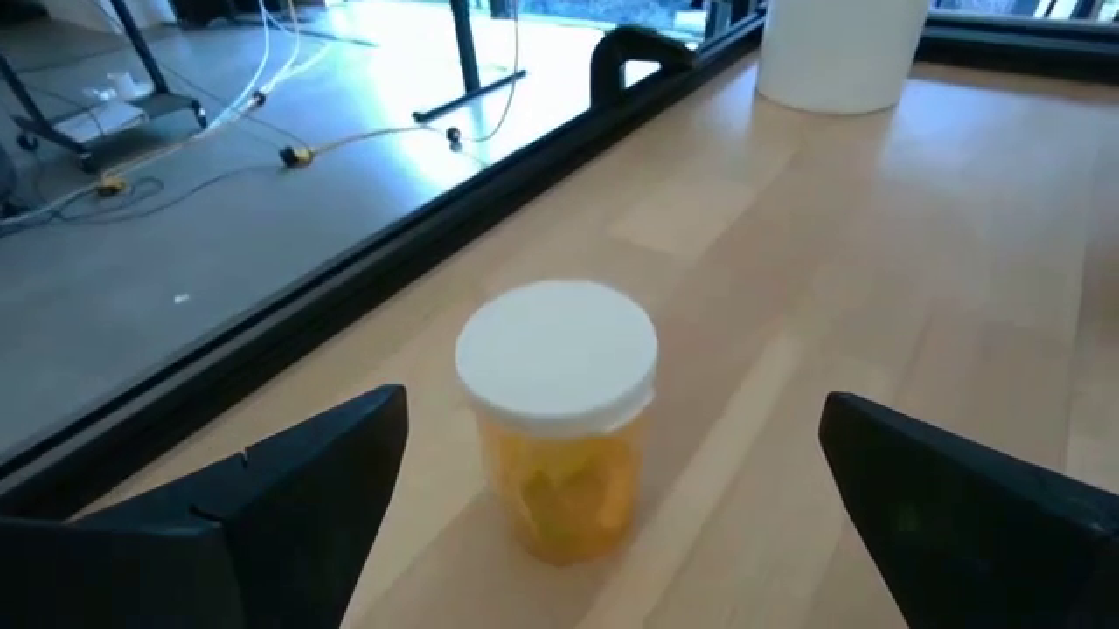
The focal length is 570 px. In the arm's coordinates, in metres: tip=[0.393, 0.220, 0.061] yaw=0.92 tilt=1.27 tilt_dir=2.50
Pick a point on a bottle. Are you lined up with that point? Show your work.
Bottle: at (556, 428)
Where the gripper would land if it went straight down: (611, 590)
Gap right in the image ≈ -0.012 m
Gap up in the image ≈ 0.002 m
Image right, in the arm's axes = (cos(yaw), sin(yaw)) = (cos(0.92), sin(0.92)) = (0.606, 0.796)
Image up, in the arm's axes = (-sin(yaw), cos(yaw)) = (-0.796, 0.606)
Move = gap right * image right + gap up * image up = -0.012 * (0.606, 0.796) + 0.002 * (-0.796, 0.606) = (-0.009, -0.008) m
Target = tip + move = (0.393, 0.220) + (-0.009, -0.008) = (0.384, 0.212) m
Distance to move = sqrt((-0.009)^2 + (-0.008)^2) = 0.012 m
Lined up (within 0.02 m)? 0.012 < 0.02, so yes
